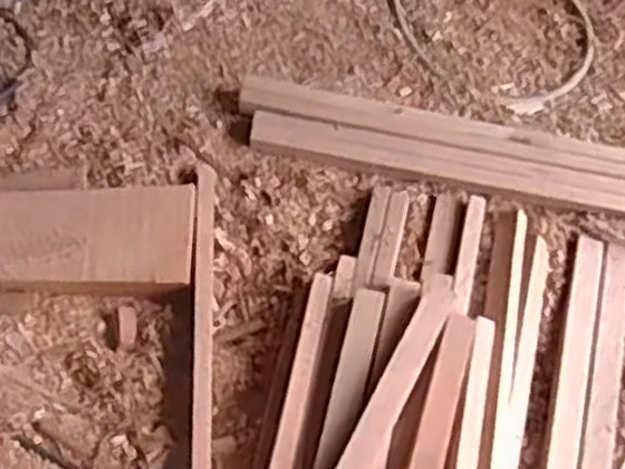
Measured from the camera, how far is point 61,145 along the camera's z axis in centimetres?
83.1

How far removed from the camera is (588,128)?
2.872ft

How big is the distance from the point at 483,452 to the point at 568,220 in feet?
0.832

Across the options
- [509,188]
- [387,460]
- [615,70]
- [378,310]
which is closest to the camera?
[387,460]

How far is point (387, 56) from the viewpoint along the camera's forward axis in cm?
89.5

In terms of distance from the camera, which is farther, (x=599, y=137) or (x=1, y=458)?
(x=599, y=137)

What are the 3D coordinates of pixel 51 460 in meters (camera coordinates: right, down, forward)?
(-0.210, 0.182, 0.676)

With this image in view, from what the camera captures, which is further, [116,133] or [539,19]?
[539,19]

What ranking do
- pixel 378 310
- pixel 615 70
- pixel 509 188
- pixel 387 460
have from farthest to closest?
1. pixel 615 70
2. pixel 509 188
3. pixel 378 310
4. pixel 387 460

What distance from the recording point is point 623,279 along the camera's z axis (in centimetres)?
79.0

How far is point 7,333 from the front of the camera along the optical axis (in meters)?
0.733

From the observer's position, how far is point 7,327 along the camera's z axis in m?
0.736

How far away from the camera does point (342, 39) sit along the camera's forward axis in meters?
0.904

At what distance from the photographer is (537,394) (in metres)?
0.727

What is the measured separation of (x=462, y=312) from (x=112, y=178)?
34.7 cm

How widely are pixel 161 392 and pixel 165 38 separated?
15.04 inches

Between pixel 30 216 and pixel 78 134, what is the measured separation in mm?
115

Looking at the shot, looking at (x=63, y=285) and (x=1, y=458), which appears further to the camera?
(x=63, y=285)

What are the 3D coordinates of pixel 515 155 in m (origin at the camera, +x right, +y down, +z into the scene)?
(0.190, -0.073, 0.818)

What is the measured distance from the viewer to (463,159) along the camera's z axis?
0.816 metres

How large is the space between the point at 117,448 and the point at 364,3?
528 millimetres

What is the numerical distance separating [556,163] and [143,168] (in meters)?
0.390

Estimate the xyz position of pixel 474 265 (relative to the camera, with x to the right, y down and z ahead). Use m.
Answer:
(0.144, 0.028, 0.769)
